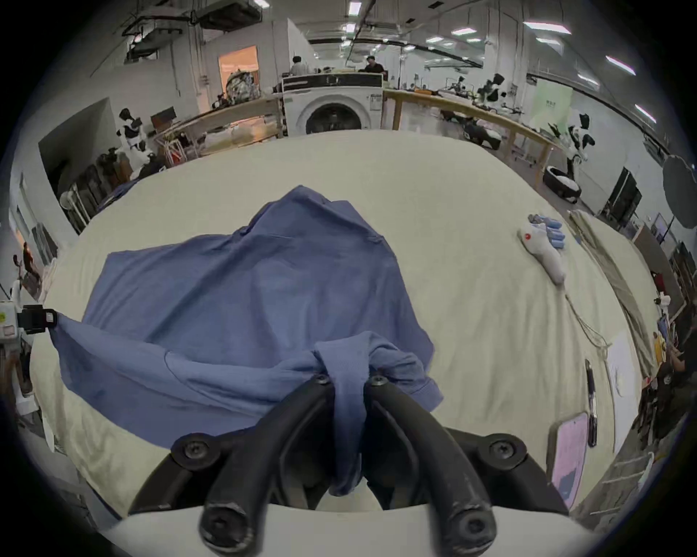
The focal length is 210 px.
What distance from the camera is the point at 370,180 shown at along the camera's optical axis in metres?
0.405

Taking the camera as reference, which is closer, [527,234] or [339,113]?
[527,234]

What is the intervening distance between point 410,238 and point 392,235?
2.6 cm

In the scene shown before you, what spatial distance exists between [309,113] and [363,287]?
4.295 ft

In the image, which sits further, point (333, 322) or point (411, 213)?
point (411, 213)

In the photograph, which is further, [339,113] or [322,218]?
[339,113]

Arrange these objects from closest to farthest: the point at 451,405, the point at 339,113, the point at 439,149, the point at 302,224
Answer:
the point at 451,405
the point at 302,224
the point at 439,149
the point at 339,113

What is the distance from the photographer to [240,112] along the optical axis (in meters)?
0.962

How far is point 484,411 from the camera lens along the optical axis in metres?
0.150

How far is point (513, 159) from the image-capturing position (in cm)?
263.0

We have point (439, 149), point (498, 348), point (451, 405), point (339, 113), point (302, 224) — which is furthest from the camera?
point (339, 113)

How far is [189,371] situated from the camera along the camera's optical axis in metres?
0.123

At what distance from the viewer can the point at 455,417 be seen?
0.152m

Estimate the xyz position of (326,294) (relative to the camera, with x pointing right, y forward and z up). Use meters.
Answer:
(-0.020, 0.185, -0.015)

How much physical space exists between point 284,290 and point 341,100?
1.293 metres

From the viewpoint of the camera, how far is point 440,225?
31.4 cm

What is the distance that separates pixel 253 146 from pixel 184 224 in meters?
0.518

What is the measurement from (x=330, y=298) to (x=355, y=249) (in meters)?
0.077

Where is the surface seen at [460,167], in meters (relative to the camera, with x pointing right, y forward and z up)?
(0.331, 0.492, 0.327)

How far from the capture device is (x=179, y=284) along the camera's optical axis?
19.2 centimetres

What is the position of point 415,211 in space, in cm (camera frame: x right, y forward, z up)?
(11.6, 33.6, 11.6)

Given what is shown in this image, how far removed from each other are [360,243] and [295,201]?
10.6 cm

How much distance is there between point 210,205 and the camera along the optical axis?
372mm
